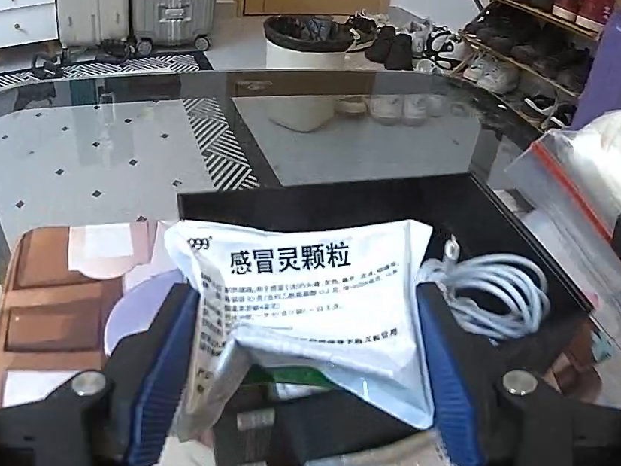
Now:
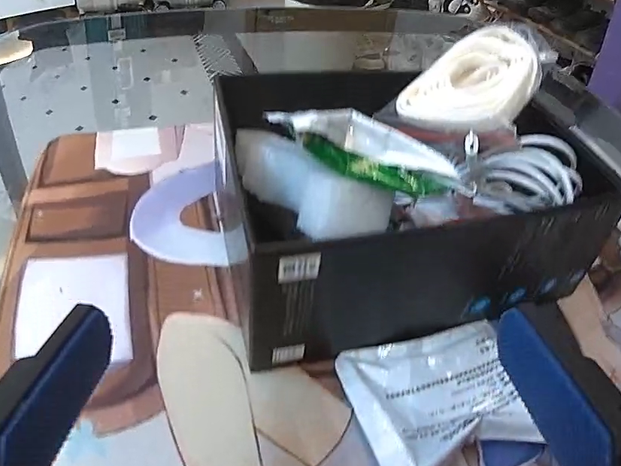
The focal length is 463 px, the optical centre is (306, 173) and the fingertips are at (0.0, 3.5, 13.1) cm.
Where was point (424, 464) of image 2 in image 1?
out of view
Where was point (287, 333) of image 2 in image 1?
[249, 455]
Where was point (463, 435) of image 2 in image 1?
out of view
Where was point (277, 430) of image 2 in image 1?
out of view
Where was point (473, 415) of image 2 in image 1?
out of view
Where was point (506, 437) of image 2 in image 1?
out of view
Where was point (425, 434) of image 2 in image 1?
out of view
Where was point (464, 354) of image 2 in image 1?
[424, 461]
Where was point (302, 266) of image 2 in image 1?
[259, 417]
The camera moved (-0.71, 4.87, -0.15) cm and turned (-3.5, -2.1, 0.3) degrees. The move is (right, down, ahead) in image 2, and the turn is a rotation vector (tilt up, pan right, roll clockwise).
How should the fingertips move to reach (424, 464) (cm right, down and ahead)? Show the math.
In image 1: out of view, so can't triangulate
Estimated depth ≈ 13.3 cm
Right of the camera ≈ 4.1 cm
Down from the camera ≈ 10.0 cm
Offset = (right, down, depth) − fingertips = (4.1, 10.0, 13.3) − (0.0, 3.5, 13.1) = (4.1, 6.5, 0.2) cm
Between the fingers? no
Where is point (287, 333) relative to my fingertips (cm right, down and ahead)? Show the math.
In image 1: (249, 455)
Lens distortion: too large to triangulate
Estimated depth ≈ 16.2 cm
Right of the camera ≈ -0.7 cm
Down from the camera ≈ 5.9 cm
Offset = (right, down, depth) − fingertips = (-0.7, 5.9, 16.2) − (0.0, 3.5, 13.1) = (-0.7, 2.4, 3.1) cm
Between the fingers? no
